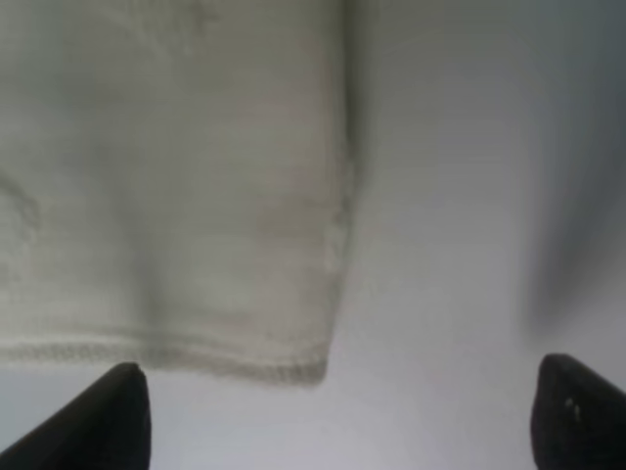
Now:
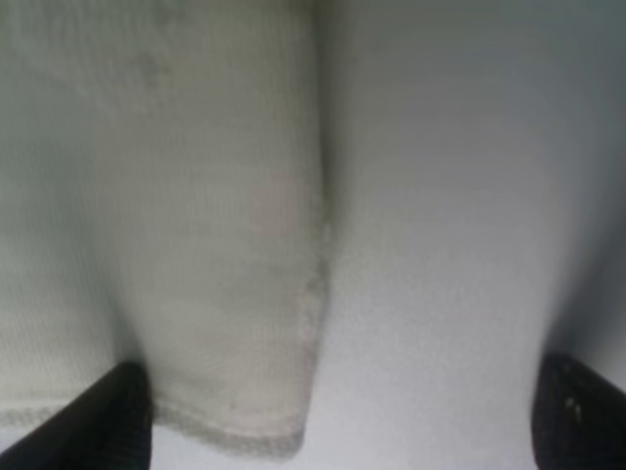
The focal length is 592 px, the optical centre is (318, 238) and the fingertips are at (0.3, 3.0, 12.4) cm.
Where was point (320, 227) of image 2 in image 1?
[344, 164]
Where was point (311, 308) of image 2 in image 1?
[336, 240]
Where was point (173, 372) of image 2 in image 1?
[203, 309]
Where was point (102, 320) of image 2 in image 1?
[133, 255]
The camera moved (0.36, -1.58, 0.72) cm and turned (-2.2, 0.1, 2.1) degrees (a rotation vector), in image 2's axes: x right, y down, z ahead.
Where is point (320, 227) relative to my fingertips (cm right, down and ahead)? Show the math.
Match in image 1: (344, 164)
Lens distortion: small
Without the rotation = (344, 164) rotated by (2.2, -0.1, -2.1) degrees = (340, 140)
Parallax in y = 140 - 227 = -87 px
Pixels from centre = 140 - 238 = -98 px
Depth = (focal length * move down - pixels from centre * move ahead) / parallax = (592 * (-1.58) - (-98) * 0.72) / (-87) = (-935.36 - (-70.56)) / (-87) = -864.8 / (-87) = 9.9 cm
Right of the camera = (x - centre x) * depth / focal length = (320 - 318) * 9.9 / 592 = 0.0 cm
Down from the camera = (y - centre y) * depth / focal length = (227 - 238) * 9.9 / 592 = -0.2 cm
Offset = (right, down, depth) - fingertips = (0.0, -0.2, 9.9) - (0.3, 3.0, 12.4) = (-0.3, -3.2, -2.5) cm
Is that point where the fingertips would close? no
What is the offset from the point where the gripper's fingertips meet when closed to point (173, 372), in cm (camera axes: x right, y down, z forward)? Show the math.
Match in image 1: (203, 309)
Lens distortion: small
Without the rotation = (203, 309) rotated by (2.2, -0.1, -2.1) degrees = (205, 290)
Parallax in y = 290 - 372 = -82 px
Pixels from centre = 290 - 238 = 52 px
Depth = (focal length * move down - pixels from centre * move ahead) / parallax = (592 * (-1.58) - 52 * 0.72) / (-82) = (-935.36 - 37.44) / (-82) = -972.8 / (-82) = 11.9 cm
Right of the camera = (x - centre x) * depth / focal length = (173 - 318) * 11.9 / 592 = -2.9 cm
Down from the camera = (y - centre y) * depth / focal length = (372 - 238) * 11.9 / 592 = 2.7 cm
Offset = (right, down, depth) - fingertips = (-2.9, 2.7, 11.9) - (0.3, 3.0, 12.4) = (-3.2, -0.3, -0.5) cm
Is that point where the fingertips would close? maybe
